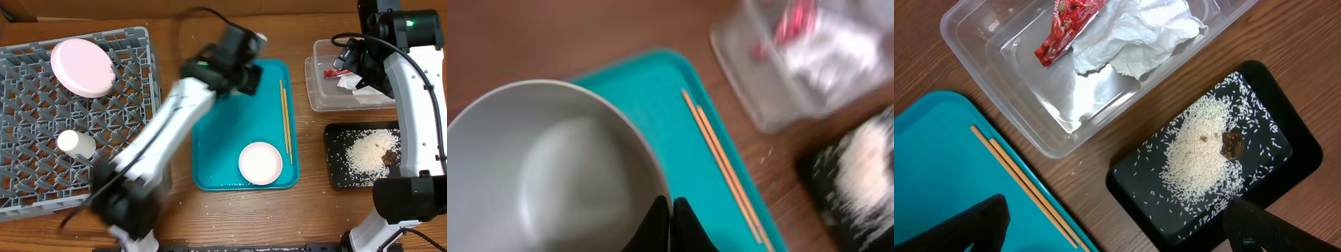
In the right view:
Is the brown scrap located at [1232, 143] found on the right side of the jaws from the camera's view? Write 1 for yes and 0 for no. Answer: 1
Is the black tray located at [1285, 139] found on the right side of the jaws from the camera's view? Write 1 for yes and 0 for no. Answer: 1
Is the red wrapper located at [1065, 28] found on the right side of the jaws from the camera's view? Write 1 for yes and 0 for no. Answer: 0
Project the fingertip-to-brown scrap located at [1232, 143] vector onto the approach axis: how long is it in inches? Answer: Approx. 9.1 inches.
